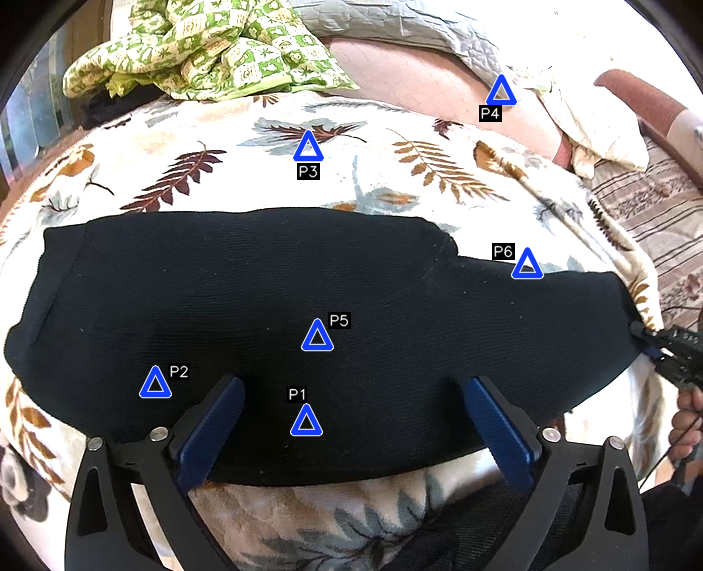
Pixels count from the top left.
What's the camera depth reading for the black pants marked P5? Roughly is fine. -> 115 mm
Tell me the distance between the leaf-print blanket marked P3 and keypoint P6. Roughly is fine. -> 248 mm
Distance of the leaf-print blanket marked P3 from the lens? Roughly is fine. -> 250 mm
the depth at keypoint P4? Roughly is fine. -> 391 mm
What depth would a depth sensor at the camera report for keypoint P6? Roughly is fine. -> 217 mm
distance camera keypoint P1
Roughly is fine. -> 101 mm
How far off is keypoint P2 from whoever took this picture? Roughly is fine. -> 92 mm
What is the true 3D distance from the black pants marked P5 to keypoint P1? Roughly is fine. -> 36 mm
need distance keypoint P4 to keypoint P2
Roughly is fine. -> 704 mm
